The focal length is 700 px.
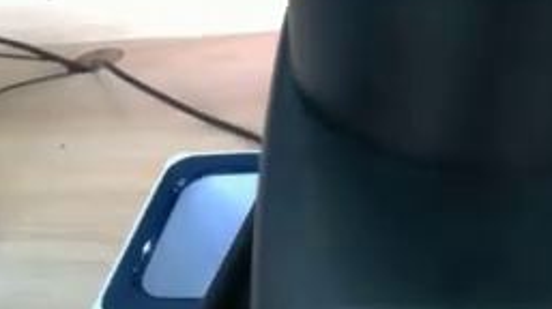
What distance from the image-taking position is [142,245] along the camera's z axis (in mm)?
202

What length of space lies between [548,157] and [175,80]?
0.52 meters

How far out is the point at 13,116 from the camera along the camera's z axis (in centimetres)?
56.7

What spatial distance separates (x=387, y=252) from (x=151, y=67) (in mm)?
557

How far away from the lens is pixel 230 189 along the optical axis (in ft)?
0.68

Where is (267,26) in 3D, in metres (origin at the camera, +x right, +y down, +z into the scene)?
(-0.004, -0.104, 0.595)

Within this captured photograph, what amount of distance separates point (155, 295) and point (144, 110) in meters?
0.37

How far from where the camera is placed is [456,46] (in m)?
0.06

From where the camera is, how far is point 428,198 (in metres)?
0.06

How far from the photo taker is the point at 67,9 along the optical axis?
0.63 meters

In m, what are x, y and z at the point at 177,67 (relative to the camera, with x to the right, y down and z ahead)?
(-0.076, -0.068, 0.587)

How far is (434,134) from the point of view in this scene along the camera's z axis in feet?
0.20

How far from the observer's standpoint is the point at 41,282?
386 mm

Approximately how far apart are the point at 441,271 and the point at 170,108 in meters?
0.48

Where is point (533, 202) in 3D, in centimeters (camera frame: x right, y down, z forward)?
(2.2, 0.4, 5.8)

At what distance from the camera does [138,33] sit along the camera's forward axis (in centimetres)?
63.9

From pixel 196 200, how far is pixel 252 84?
33.7 cm

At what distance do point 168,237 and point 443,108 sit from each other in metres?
0.15
